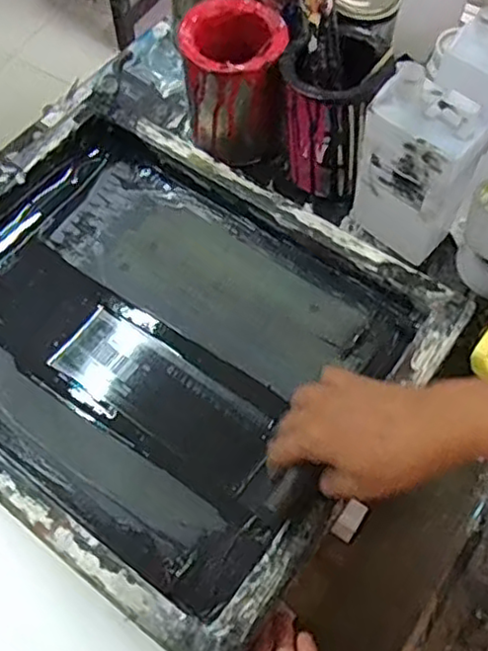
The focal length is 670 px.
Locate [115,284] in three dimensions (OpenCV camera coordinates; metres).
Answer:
(-0.136, -0.043, 0.707)

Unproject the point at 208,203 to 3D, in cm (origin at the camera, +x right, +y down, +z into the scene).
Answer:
(-4.0, -13.9, 75.2)

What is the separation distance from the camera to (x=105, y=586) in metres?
0.533

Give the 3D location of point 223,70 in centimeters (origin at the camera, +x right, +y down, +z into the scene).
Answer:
(-2.0, -25.3, 65.2)

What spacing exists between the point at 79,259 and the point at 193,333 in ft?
0.523

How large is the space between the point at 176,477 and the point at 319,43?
0.445 m

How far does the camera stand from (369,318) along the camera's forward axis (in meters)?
0.672

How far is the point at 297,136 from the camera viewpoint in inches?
26.63

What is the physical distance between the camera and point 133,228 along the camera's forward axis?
2.440ft

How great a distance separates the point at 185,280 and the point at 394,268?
21.8 cm

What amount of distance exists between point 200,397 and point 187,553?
141 mm

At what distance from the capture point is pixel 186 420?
62.7 centimetres

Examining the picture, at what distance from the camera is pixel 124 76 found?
0.868m

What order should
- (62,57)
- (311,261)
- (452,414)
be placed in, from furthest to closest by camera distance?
(62,57) > (311,261) > (452,414)

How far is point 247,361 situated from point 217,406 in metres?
0.056

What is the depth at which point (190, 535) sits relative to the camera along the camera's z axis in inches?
22.91

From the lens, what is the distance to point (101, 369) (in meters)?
0.661

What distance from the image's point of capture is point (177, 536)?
58.4 centimetres

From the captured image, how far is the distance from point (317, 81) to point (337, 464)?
0.403 m

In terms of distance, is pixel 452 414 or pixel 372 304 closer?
pixel 452 414

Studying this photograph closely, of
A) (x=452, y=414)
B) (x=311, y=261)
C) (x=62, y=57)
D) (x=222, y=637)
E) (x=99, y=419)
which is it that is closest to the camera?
(x=452, y=414)

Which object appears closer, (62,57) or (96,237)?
(96,237)

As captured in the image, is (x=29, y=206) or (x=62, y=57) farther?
(x=62, y=57)
